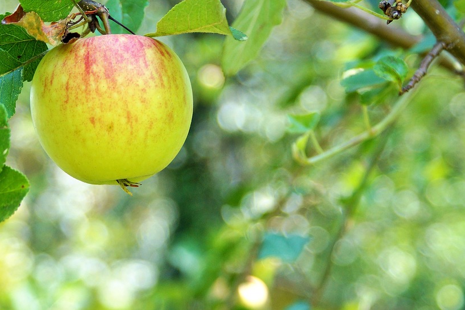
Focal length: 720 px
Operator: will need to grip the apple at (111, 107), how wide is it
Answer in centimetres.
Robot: 7.3
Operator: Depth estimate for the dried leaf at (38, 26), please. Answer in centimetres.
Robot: 35.5
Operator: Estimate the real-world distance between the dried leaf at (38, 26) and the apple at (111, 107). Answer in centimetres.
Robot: 5.5
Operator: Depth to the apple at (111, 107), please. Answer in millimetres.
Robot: 347
